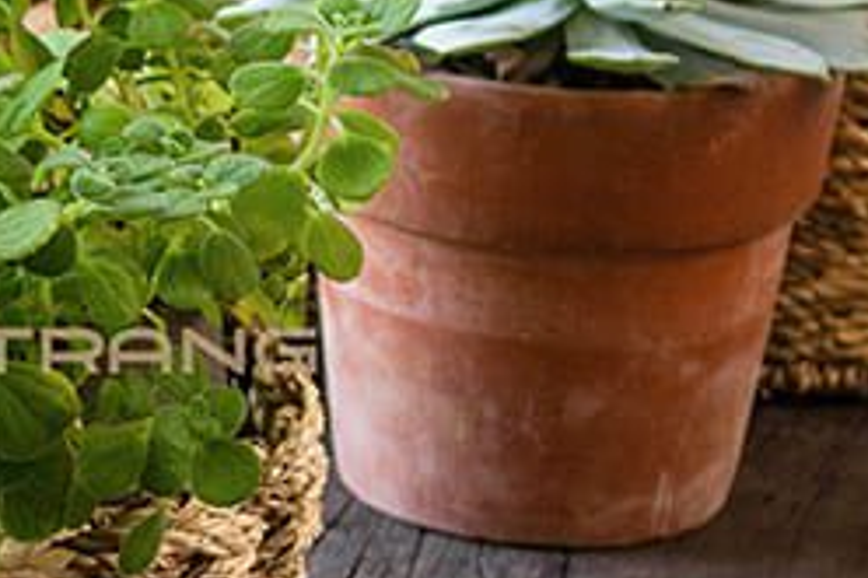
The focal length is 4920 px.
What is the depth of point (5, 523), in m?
1.17
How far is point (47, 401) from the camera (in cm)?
115.4
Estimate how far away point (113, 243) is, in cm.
116.3
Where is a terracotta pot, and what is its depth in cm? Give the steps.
Position in the image: (568, 306)
Endpoints: (376, 506), (782, 78)
Size in the image = √((782 - 376)² + (506 - 78)²) = 590 px
True size ≈ 18.0 cm
Distance from the camera = focal length · true size / size in the image = 4920 · 18.0 / 590 = 150.1 cm
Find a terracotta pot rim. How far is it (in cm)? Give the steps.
Position in the image: (607, 166)
Endpoints: (393, 176), (827, 155)
Size in the image = √((827 - 393)² + (176 - 155)²) = 435 px
True size ≈ 13.0 cm
Distance from the camera = focal length · true size / size in the image = 4920 · 13.0 / 435 = 147.0 cm
